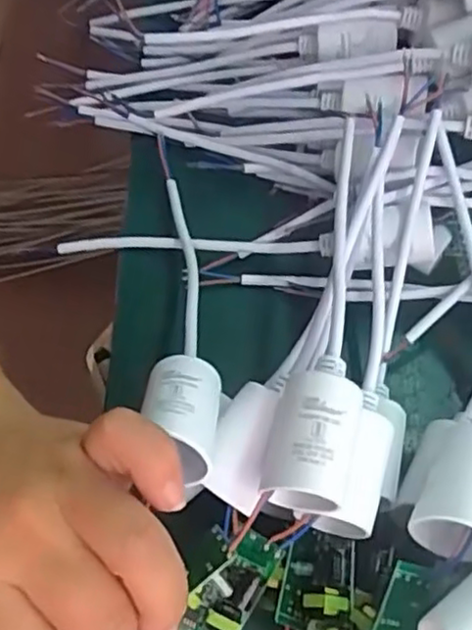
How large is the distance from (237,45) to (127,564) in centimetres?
31.3

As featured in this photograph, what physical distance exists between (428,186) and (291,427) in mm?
163

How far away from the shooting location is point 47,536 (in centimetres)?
20.2

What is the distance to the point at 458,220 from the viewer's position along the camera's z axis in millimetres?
333

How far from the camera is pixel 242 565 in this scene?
0.803 ft

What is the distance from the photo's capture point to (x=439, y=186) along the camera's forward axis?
0.330 meters

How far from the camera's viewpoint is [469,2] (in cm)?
33.4

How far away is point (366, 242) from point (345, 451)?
0.128 metres

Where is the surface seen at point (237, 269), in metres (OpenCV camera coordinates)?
(0.001, -0.022, 0.345)

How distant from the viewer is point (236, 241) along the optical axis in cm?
34.4

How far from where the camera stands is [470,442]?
242 millimetres

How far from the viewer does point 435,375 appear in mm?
331

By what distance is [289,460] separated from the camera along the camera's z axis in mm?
219

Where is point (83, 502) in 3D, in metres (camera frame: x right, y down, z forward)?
(-0.046, 0.058, 0.208)

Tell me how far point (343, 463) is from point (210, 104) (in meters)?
0.246

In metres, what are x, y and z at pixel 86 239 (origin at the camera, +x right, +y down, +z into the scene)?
(-0.268, -0.133, 1.249)
